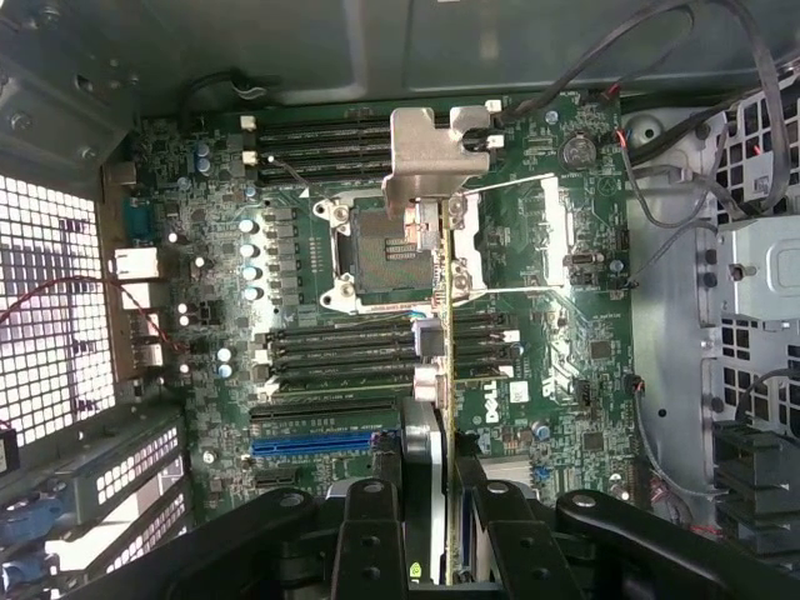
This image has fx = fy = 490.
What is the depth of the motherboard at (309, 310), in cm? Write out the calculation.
Physical size ≈ 30.0 cm
Edge pixels: (133, 319), (627, 294)
Size in the image = sqrt((627 - 133)^2 + (319 - 294)^2) = 495 px
Depth = focal length * physical size / size in the image = 490 * 30.0 / 495 = 29.7 cm
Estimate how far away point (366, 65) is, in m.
0.258
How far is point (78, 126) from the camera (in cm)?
21.8
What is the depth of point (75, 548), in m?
0.202
